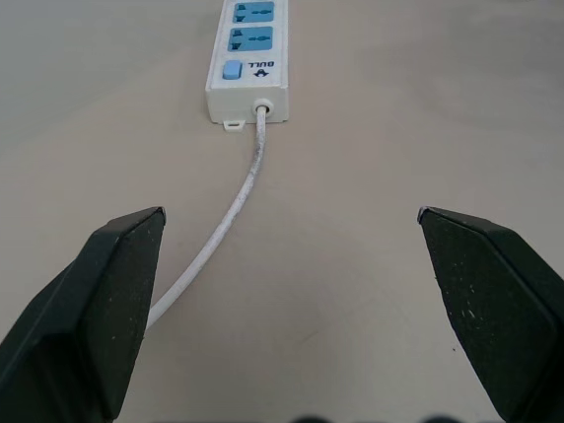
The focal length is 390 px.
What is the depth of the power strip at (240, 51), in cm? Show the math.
Actual size ~ 5.0 cm
Edge pixels: (213, 52), (286, 51)
Apparent size = sqrt((286 - 213)**2 + (52 - 51)**2) = 73 px
Depth = focal length * actual size / apparent size = 390 * 5.0 / 73 = 26.7 cm
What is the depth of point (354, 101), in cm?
27.3
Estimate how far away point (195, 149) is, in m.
0.251
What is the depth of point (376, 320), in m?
0.180
